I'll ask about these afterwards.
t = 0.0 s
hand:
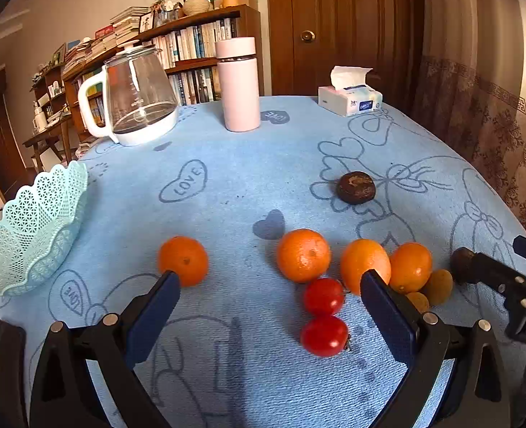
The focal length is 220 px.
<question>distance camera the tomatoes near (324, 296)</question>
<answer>13 cm</answer>
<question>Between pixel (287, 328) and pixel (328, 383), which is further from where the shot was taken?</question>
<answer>pixel (287, 328)</answer>
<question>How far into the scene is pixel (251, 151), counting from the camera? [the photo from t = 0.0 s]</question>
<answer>30 cm</answer>
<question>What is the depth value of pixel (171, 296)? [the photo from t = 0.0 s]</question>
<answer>10 cm</answer>
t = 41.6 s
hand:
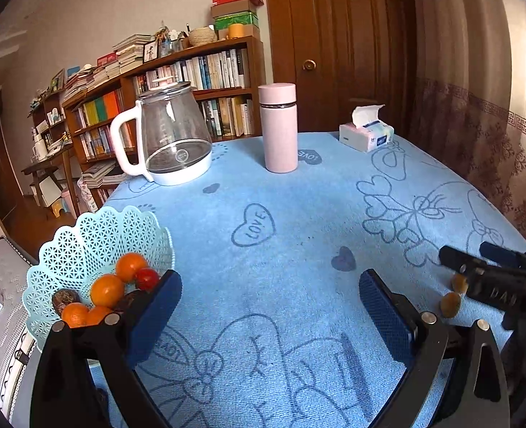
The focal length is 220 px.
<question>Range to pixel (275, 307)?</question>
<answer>20 cm</answer>
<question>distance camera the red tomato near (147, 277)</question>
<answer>20 cm</answer>
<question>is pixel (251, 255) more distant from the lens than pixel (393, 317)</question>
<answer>yep</answer>
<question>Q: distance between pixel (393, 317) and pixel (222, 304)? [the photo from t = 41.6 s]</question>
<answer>17 cm</answer>
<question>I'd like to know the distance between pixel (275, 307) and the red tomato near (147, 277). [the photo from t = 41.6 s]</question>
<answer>13 cm</answer>
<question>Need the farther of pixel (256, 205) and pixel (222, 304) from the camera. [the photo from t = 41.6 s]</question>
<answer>pixel (256, 205)</answer>
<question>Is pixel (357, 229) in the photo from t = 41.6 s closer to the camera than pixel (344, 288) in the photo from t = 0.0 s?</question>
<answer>nope</answer>
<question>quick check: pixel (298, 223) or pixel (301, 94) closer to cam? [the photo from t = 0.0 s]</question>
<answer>pixel (298, 223)</answer>
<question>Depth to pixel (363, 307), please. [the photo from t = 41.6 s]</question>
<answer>19 cm</answer>
